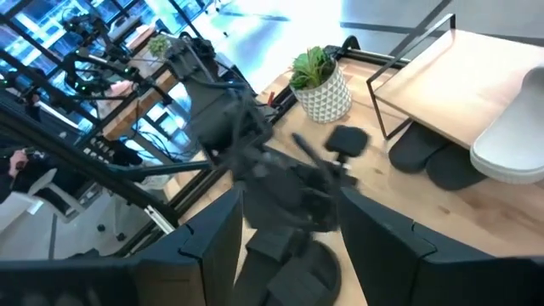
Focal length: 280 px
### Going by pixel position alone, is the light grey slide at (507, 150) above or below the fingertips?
above

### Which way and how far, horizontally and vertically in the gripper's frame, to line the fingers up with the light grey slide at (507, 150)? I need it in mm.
265 millimetres right, 53 millimetres down

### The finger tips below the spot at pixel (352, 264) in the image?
no

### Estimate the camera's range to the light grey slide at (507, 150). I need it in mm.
318 millimetres

